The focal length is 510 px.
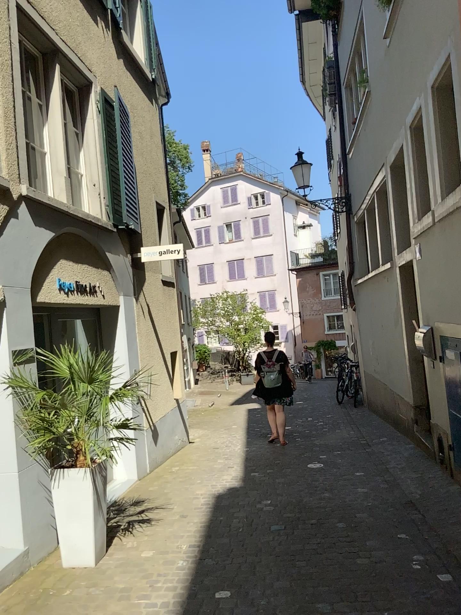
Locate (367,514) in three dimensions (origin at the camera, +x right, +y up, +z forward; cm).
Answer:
(112, -171, 420)

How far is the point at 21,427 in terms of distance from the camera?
3.78m

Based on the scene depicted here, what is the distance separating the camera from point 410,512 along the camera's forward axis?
13.7ft

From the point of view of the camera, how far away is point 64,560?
12.2 feet

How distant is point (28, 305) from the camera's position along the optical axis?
395 centimetres

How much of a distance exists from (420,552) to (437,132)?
3.26m

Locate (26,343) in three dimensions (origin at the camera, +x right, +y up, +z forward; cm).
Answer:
(-158, -29, 393)

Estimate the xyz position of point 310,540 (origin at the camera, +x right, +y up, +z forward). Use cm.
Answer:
(57, -172, 375)

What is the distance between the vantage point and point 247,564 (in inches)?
134

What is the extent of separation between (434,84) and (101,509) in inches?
170

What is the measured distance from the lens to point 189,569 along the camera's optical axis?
342 cm

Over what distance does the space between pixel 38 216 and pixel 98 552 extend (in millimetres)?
2675

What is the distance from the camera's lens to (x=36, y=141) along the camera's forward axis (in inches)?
172

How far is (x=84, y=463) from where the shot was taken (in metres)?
3.75

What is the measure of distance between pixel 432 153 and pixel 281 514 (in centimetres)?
337

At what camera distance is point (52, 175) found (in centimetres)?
464
